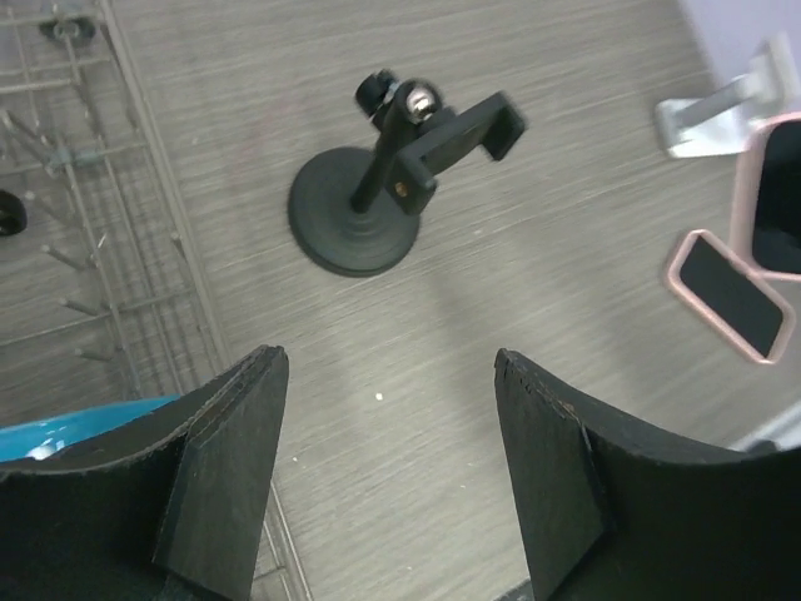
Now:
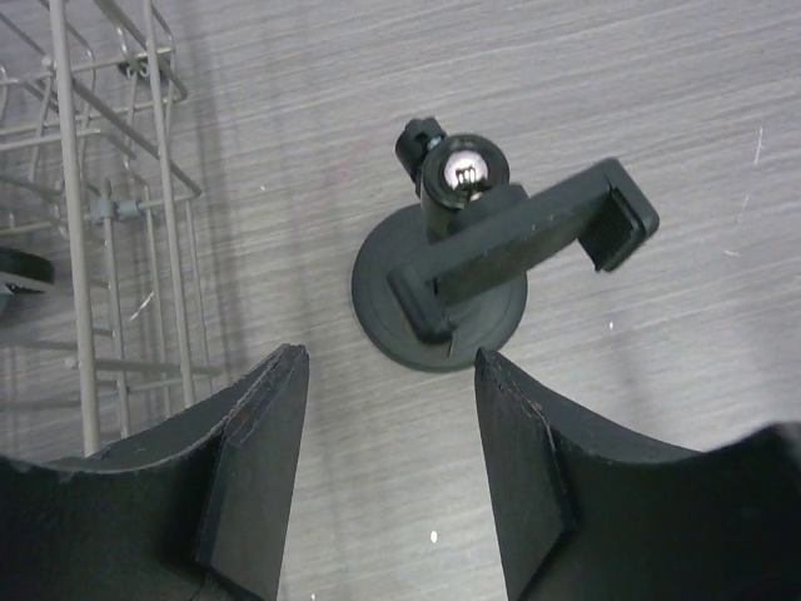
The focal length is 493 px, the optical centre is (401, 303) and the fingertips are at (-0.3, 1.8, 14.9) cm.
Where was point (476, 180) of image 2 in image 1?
[428, 105]
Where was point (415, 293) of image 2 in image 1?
[415, 164]
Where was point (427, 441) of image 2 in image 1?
[364, 328]
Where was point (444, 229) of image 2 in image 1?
[411, 137]
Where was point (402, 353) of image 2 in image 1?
[340, 263]
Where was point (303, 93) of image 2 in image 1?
[217, 59]
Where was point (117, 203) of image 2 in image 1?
[75, 151]
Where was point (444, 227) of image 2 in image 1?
[411, 136]
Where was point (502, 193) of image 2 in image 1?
[442, 114]
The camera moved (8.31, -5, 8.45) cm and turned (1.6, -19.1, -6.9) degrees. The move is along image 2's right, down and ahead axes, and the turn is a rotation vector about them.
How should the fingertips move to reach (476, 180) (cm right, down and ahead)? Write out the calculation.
Match in image 1: (428, 105)
Lens distortion: small
Without the rotation = (428, 105) rotated by (-1.6, 19.1, 6.9) degrees = (627, 120)
Disparity in x = 627 − 476 = 151 px
Pixels from centre = 627 − 401 = 226 px
Depth = (focal length × move right − pixels from centre × move ahead) ÷ disparity = (493 × 8.31 − 226 × 8.45) ÷ 151 = (4096.83 − 1909.7) ÷ 151 = 2187.13 ÷ 151 = 14.5 cm
Right of the camera = (x − centre x) × depth ÷ focal length = (476 − 401) × 14.5 ÷ 493 = 2.2 cm
Down from the camera = (y − centre y) × depth ÷ focal length = (180 − 303) × 14.5 ÷ 493 = -3.6 cm
Offset = (right, down, depth) − fingertips = (2.2, -3.6, 14.5) − (-0.3, 1.8, 14.9) = (2.5, -5.4, -0.4) cm
Is that point where the fingertips would close? no
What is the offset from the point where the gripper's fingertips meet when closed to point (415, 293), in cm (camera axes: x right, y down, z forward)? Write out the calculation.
Match in image 1: (415, 164)
Lens distortion: small
Without the rotation = (415, 164) rotated by (-1.6, 19.1, 6.9) degrees = (604, 182)
Disparity in x = 604 − 415 = 189 px
Pixels from centre = 604 − 401 = 203 px
Depth = (focal length × move right − pixels from centre × move ahead) ÷ disparity = (493 × 8.31 − 203 × 8.45) ÷ 189 = (4096.83 − 1715.35) ÷ 189 = 2381.48 ÷ 189 = 12.6 cm
Right of the camera = (x − centre x) × depth ÷ focal length = (415 − 401) × 12.6 ÷ 493 = 0.4 cm
Down from the camera = (y − centre y) × depth ÷ focal length = (293 − 303) × 12.6 ÷ 493 = -0.3 cm
Offset = (right, down, depth) − fingertips = (0.4, -0.3, 12.6) − (-0.3, 1.8, 14.9) = (0.7, -2.1, -2.3) cm
Is that point where the fingertips would close? no
